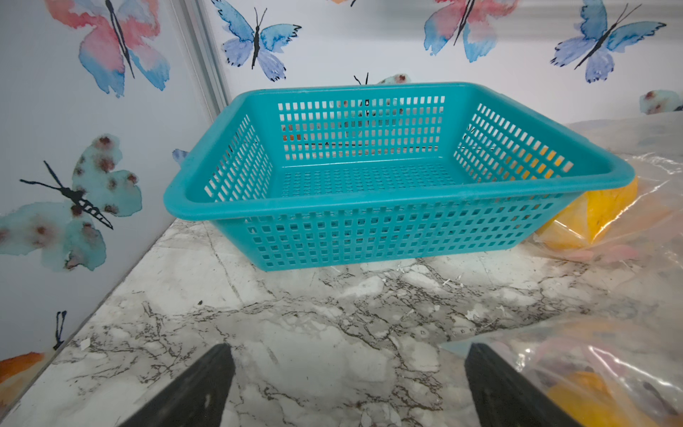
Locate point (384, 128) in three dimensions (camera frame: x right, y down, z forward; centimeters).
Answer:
(6.8, -12.3, 37.2)

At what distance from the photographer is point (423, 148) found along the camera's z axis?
1.290 feet

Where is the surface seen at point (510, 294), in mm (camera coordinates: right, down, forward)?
(158, 71, 221)

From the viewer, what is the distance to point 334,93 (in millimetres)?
342

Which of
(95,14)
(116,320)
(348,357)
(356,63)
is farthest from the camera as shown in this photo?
(356,63)

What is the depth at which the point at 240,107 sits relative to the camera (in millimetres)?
293

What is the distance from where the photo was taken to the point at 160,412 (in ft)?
0.199

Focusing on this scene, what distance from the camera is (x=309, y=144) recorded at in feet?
1.231

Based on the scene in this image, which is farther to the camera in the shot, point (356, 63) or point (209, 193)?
point (356, 63)

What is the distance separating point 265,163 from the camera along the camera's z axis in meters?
0.342

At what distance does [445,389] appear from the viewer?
16.8 centimetres

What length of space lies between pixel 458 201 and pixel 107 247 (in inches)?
15.27

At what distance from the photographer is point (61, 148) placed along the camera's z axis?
25.5 cm

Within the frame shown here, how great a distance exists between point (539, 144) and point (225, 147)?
31.4 cm

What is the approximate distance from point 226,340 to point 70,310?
7.07 inches

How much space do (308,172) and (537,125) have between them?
0.932 ft

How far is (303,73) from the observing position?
1.413 feet

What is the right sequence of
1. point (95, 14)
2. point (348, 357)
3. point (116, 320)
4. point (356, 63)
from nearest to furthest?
point (348, 357) → point (116, 320) → point (95, 14) → point (356, 63)

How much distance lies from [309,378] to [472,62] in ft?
1.580

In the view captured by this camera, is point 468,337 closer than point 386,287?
Yes

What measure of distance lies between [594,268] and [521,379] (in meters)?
0.265

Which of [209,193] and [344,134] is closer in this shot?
[209,193]

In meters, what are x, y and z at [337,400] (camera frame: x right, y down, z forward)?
(-0.003, 0.121, 0.164)
